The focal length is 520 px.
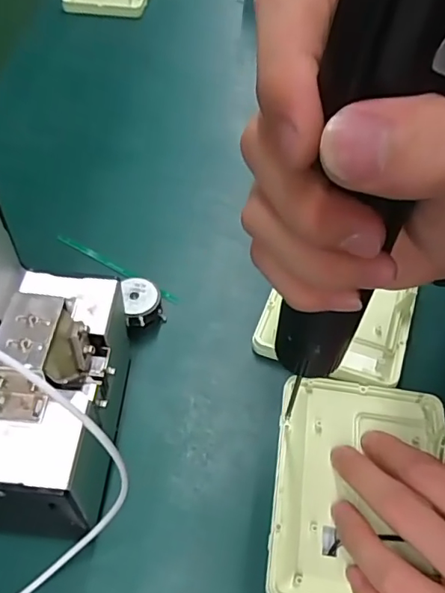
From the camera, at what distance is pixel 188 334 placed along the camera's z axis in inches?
14.69

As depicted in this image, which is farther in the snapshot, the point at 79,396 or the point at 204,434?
the point at 204,434

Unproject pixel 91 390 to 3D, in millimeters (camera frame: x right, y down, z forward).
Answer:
(-66, 48, 259)

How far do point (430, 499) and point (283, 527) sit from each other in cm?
7.7

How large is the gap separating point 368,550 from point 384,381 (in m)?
0.12

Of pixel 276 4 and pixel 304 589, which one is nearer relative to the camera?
pixel 276 4

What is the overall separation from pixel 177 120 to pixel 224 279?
21.0 cm

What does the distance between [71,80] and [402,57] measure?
52.1cm

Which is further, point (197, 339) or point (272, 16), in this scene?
point (197, 339)

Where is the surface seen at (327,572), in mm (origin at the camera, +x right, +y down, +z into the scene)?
(54, 143, 262)

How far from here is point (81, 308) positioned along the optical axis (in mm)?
285

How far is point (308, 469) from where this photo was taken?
29.6cm

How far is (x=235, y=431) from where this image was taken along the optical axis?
1.080ft

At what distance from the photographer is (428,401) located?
1.086 feet

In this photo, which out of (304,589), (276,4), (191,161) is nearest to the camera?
(276,4)

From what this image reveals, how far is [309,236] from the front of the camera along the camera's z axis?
0.17m

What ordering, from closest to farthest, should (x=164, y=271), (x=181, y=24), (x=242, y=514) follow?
(x=242, y=514) < (x=164, y=271) < (x=181, y=24)

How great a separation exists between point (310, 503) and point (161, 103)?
0.42 m

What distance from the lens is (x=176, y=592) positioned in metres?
0.27

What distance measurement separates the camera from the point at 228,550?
0.28 m

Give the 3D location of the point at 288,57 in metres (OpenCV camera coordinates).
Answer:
(0.017, -0.061, 0.140)

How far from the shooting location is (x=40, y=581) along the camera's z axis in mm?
262

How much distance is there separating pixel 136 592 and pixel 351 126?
0.809ft
